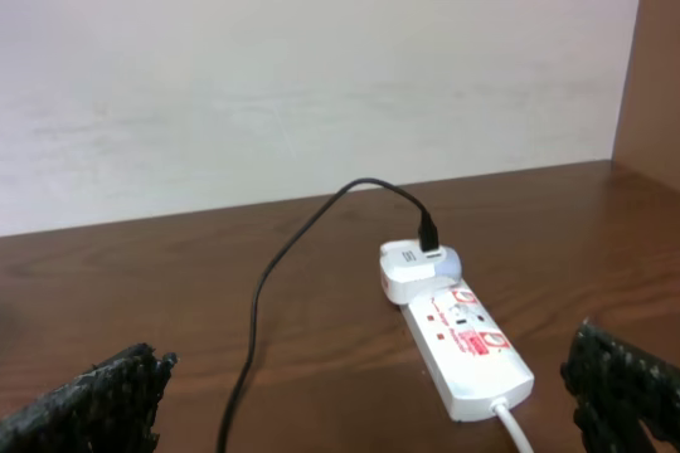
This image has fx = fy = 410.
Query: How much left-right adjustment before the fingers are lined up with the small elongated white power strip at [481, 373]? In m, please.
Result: 0.090 m to the right.
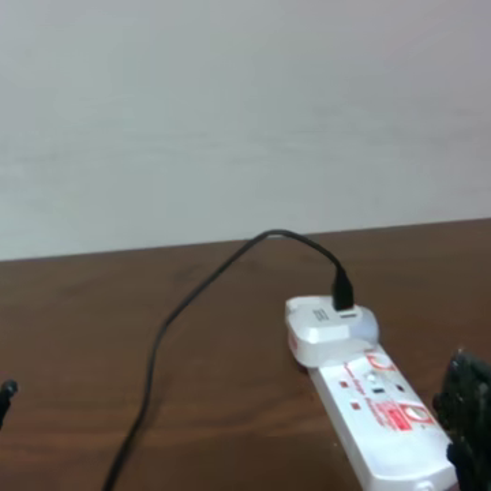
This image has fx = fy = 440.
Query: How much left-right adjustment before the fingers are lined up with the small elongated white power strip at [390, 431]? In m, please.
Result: 0.122 m to the right.
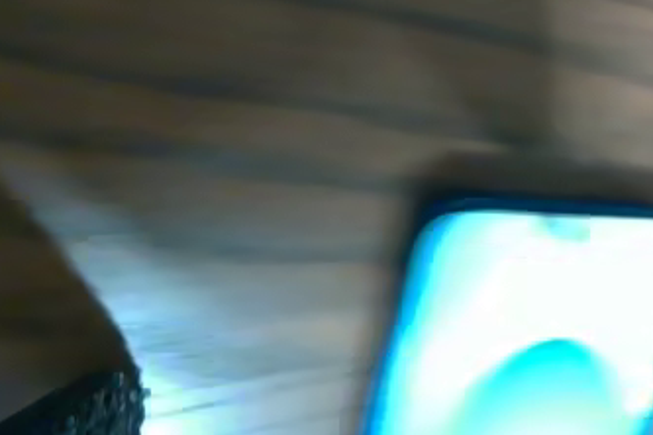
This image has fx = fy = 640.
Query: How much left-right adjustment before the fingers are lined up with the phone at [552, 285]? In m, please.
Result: 0.028 m to the right.
